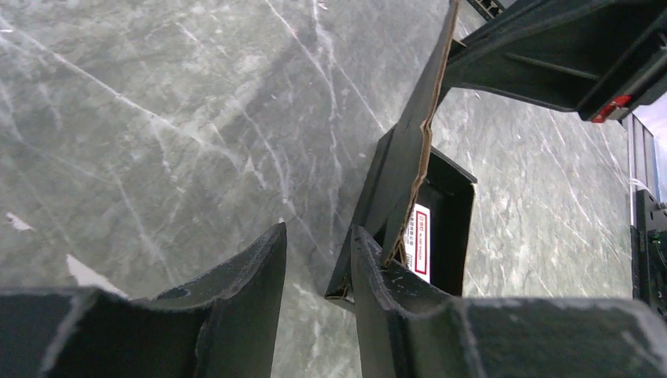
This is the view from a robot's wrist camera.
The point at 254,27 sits 9.6 inches from the camera.
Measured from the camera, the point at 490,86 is 7.6 inches away.
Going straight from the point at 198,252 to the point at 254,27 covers 6.5 inches.
